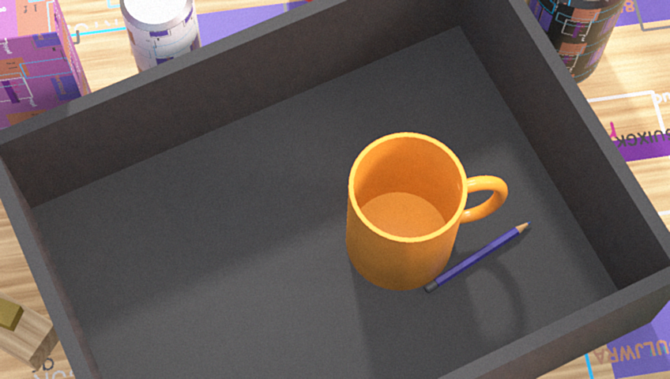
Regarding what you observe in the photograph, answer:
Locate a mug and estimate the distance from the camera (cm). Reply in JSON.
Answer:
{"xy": [409, 205], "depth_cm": 97.9}

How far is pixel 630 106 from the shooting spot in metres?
1.022

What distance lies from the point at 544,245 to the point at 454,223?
135 millimetres

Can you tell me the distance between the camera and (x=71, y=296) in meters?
0.952

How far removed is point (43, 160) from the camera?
36.20 inches

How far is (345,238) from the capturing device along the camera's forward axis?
0.972 meters

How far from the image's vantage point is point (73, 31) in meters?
1.043

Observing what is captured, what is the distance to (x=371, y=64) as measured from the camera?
1.031 meters

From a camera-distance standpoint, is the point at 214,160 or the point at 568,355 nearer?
the point at 568,355

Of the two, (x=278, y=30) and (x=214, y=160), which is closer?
(x=278, y=30)

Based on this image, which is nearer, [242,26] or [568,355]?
[568,355]

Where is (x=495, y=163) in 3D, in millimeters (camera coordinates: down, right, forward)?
(-21, 128, 998)

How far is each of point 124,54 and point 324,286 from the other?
260 millimetres

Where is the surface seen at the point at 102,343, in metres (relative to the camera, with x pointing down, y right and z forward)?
(0.115, -0.174, 0.938)

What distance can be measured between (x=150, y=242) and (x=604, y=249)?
1.138ft

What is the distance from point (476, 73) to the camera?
1029 mm

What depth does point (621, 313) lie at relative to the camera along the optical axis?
0.856 meters

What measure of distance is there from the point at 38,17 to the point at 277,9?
0.846 feet
